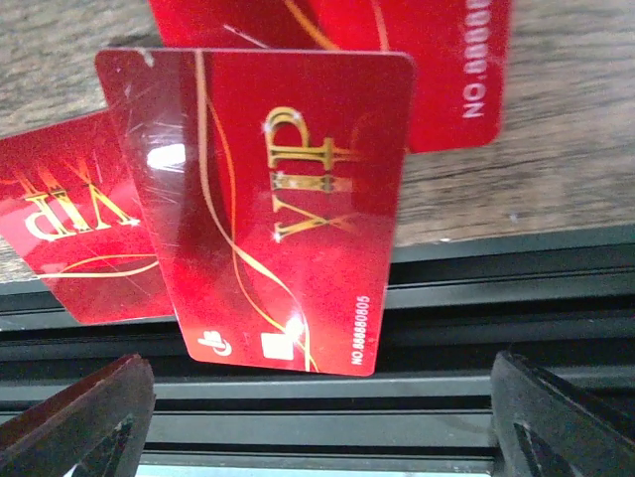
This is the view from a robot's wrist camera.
Q1. Say the depth of the spot at x=346, y=46.
A1. 0.061 m

Q2. Say the depth of the spot at x=102, y=15.
A2. 0.063 m

Q3. Say the depth of the spot at x=179, y=204.
A3. 0.083 m

Q4. Say the depth of the spot at x=446, y=141.
A4. 0.069 m

Q5. Say the depth of the spot at x=235, y=57.
A5. 0.063 m

Q6. Say the depth of the spot at x=237, y=388.
A6. 0.120 m

